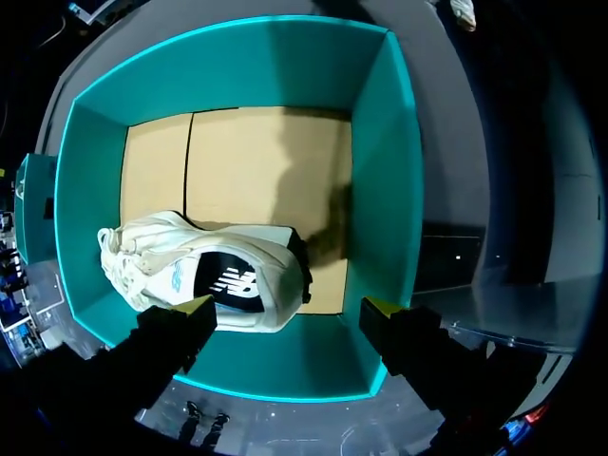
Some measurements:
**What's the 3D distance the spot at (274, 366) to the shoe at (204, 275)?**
A string stretched from the spot at (274, 366) to the shoe at (204, 275) would measure 11.4 cm.

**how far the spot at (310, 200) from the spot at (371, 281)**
The spot at (310, 200) and the spot at (371, 281) sit about 12.0 cm from each other.

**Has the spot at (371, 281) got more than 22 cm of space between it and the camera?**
No

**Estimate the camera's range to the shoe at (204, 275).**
The camera is separated from the shoe at (204, 275) by 19.0 cm.

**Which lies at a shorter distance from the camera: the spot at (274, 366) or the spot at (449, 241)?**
Of the spot at (274, 366) and the spot at (449, 241), nearest the camera position is the spot at (274, 366).

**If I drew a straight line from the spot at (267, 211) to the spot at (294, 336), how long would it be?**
In the real scene, the spot at (267, 211) and the spot at (294, 336) are separated by 15.0 cm, point to point.

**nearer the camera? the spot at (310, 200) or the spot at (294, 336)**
Checking the spot at (310, 200) against the spot at (294, 336), the one with less depth is the spot at (294, 336).

